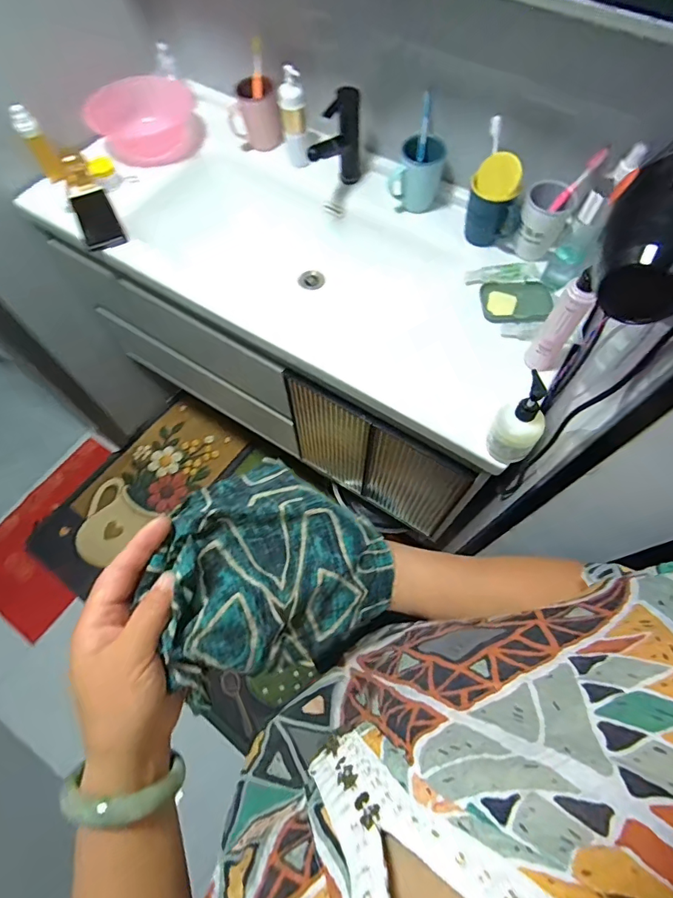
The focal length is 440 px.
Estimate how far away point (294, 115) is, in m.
0.861
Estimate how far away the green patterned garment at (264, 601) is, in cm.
35.6
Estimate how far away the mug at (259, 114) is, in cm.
94.9
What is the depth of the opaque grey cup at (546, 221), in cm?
79.4
